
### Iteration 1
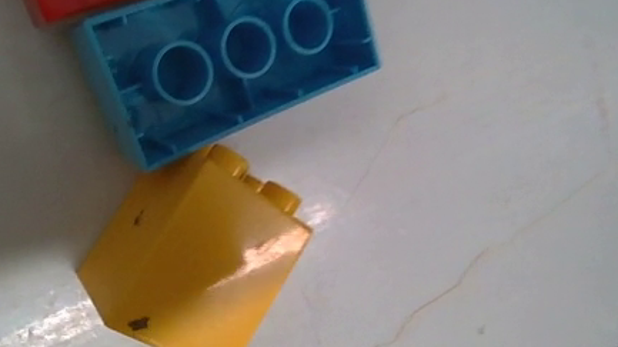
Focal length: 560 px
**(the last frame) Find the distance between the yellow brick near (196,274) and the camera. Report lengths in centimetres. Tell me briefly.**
11.5 centimeters or so.


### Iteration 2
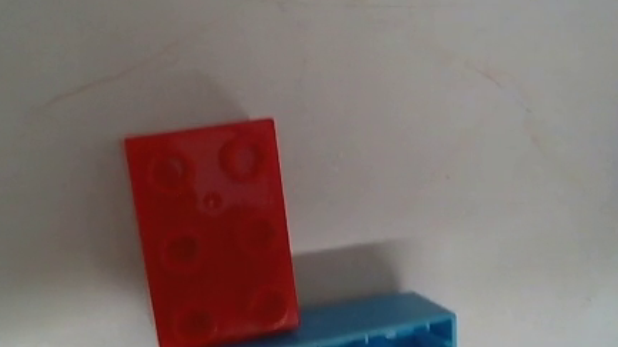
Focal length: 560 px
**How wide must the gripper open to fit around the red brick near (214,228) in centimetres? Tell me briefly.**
The red brick near (214,228): about 3.1 centimeters.

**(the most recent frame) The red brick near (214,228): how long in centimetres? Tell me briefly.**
I'd guess 4.7 centimeters.

